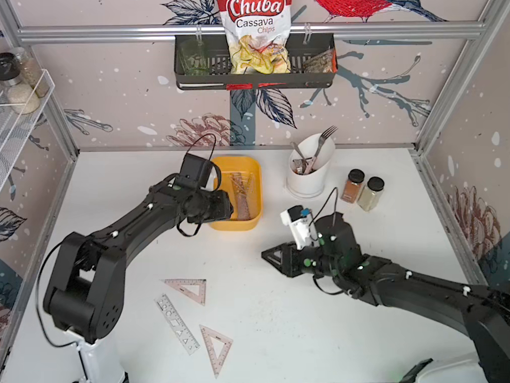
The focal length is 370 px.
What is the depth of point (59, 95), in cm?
111.9
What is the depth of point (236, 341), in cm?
83.6
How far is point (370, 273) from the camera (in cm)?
64.2
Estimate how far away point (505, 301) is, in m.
0.488
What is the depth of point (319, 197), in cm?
109.4
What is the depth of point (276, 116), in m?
1.203
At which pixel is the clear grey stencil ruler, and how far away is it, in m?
(242, 337), 0.846 m
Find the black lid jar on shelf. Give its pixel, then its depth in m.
(6, 66), 0.788 m
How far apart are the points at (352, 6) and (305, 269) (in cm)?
67.5
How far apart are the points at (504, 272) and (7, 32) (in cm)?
138.6
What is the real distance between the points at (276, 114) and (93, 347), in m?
0.889
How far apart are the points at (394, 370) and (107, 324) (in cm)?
63.7
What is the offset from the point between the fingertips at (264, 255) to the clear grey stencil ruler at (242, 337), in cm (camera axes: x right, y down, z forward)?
-5.2, 19.0, -0.6
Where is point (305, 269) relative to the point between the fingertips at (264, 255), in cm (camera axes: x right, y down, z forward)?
7.4, 1.0, -9.3
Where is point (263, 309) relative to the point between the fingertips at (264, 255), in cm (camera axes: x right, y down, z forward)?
0.0, 13.9, 3.3
